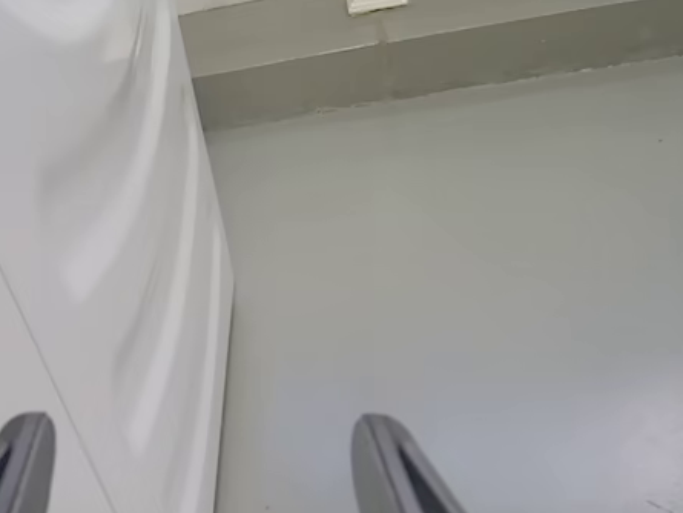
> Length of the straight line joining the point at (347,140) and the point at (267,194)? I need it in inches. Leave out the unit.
5.2
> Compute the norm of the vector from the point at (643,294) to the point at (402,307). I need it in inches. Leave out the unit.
7.4
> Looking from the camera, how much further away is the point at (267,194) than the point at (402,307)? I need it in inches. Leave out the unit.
7.5
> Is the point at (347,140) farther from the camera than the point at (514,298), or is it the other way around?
point at (347,140)
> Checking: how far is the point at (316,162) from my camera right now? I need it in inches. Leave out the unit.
36.5
